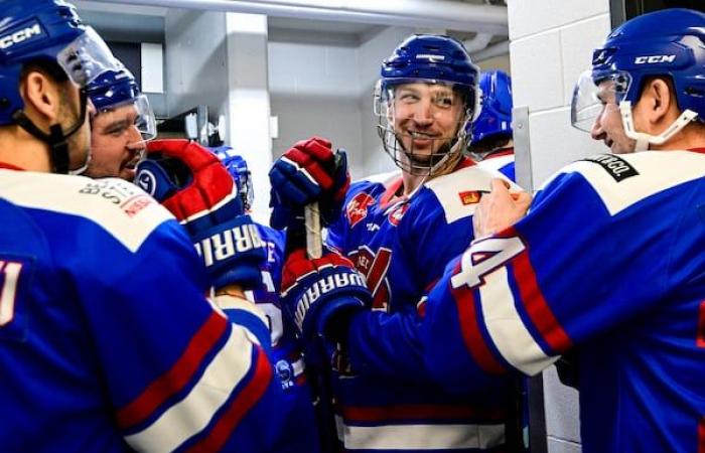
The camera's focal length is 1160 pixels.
A string stretched from the blue hockey jersey located at (396,319) to the blue hockey helmet located at (433,71) would measure 0.6 meters.
The distance separating the hockey player located at (391,256) and the face shield located at (612,100) is roughly 0.6 meters.
From where the picture was taken, the face shield located at (612,100) is about 2.4 meters away.
